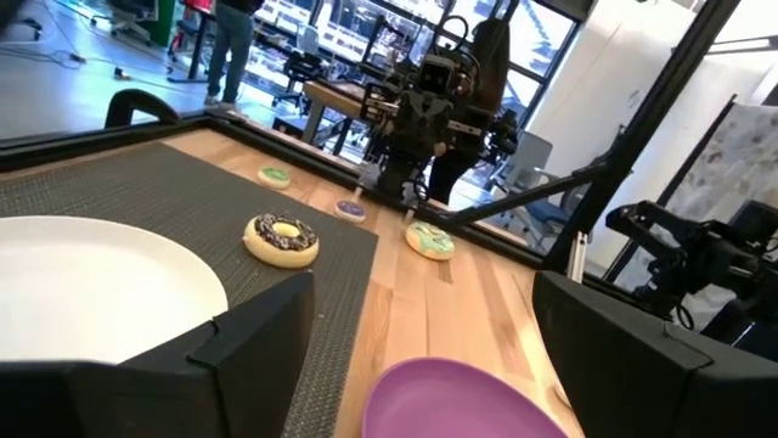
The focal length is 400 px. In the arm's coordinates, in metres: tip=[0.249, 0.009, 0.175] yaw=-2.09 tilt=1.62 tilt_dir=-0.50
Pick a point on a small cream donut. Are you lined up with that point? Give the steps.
Small cream donut: at (280, 239)
Where the gripper would land if it went straight down: below the image
Offset right in the image ≈ -0.082 m
Offset up in the image ≈ 0.295 m
Image right, in the arm's axes = (cos(yaw), sin(yaw)) = (cos(-2.09), sin(-2.09)) = (-0.496, -0.868)
Image up, in the arm's axes = (-sin(yaw), cos(yaw)) = (0.868, -0.496)
Move = offset right × image right + offset up × image up = -0.082 × (-0.496, -0.868) + 0.295 × (0.868, -0.496) = (0.297, -0.075) m
Target = tip + move = (0.249, 0.009) + (0.297, -0.075) = (0.546, -0.066) m
Length of the move = √(0.297² + (-0.075)²) = 0.306 m
Lined up (within 0.02 m)? 0.306 ≥ 0.02, so no
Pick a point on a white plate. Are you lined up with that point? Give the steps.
White plate: at (110, 290)
Where the gripper would land if it went straight down: below the image
Offset right in the image ≈ -0.168 m
Offset up in the image ≈ 0.162 m
Image right, in the arm's axes = (cos(yaw), sin(yaw)) = (cos(-2.09), sin(-2.09)) = (-0.496, -0.868)
Image up, in the arm's axes = (-sin(yaw), cos(yaw)) = (0.868, -0.496)
Move = offset right × image right + offset up × image up = -0.168 × (-0.496, -0.868) + 0.162 × (0.868, -0.496) = (0.224, 0.065) m
Target = tip + move = (0.249, 0.009) + (0.224, 0.065) = (0.473, 0.074) m
Length of the move = √(0.224² + 0.065²) = 0.233 m
Lined up (within 0.02 m)? 0.233 ≥ 0.02, so no
